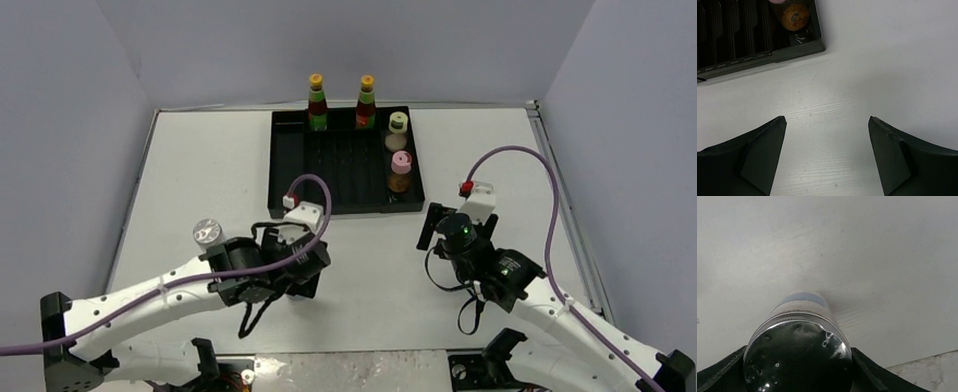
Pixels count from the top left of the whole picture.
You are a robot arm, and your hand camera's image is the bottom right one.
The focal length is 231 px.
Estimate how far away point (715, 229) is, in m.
0.296
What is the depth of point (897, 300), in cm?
30.8
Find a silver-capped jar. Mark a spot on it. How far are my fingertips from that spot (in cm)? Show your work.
Where the fingertips would meet: at (800, 351), depth ≈ 14.9 cm
Silver-capped jar: at (798, 374), depth ≈ 11.0 cm
Ahead = object depth - fingertip depth = 11.0 - 14.9 = -3.9 cm
Right of the fingertips ≈ 0.0 cm
Down from the fingertips ≈ 0.7 cm
Distance = √(ahead² + right² + down²) = √((-3.9)² + 0.0² + 0.7²) = 4.0 cm
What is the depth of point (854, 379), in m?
0.121
